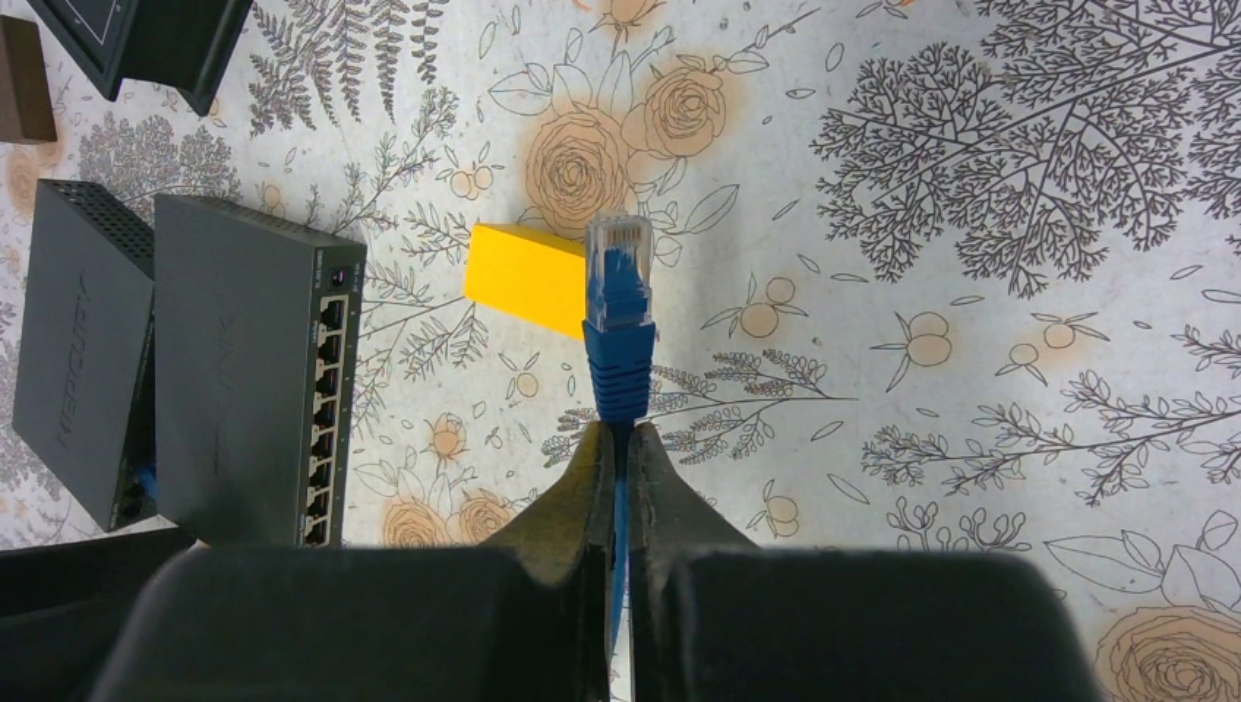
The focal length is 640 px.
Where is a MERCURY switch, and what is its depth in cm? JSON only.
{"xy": [75, 367], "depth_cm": 32.3}
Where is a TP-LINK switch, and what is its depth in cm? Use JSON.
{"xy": [236, 380], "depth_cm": 26.7}
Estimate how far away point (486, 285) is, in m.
0.203
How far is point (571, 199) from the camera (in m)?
0.212
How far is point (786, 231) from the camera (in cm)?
18.4
